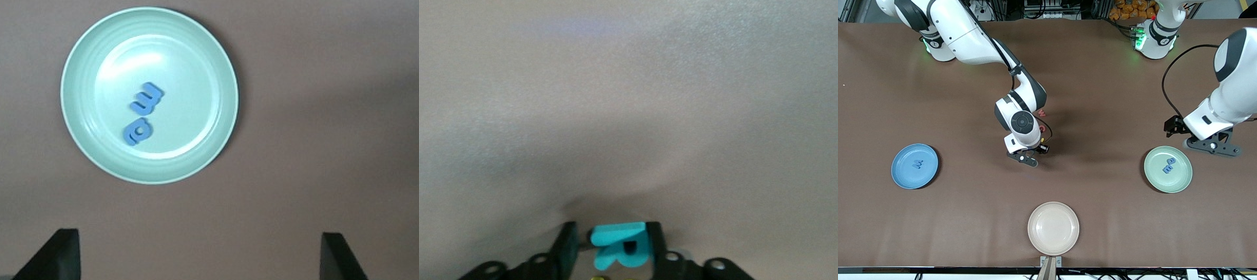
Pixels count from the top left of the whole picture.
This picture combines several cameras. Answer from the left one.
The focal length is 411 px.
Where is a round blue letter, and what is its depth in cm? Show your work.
Location: (137, 130)
Edge pixels: (125, 138), (149, 124)
Size in the image = √((149 − 125)² + (138 − 124)²) = 28 px
Physical size ≈ 3.3 cm
Distance from the camera = focal length × physical size ÷ size in the image = 411 × 3.3 ÷ 28 = 48.4 cm
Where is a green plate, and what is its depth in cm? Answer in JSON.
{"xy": [98, 51], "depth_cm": 46.5}
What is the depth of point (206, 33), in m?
0.441
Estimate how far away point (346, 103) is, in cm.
47.5
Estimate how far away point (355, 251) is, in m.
0.504
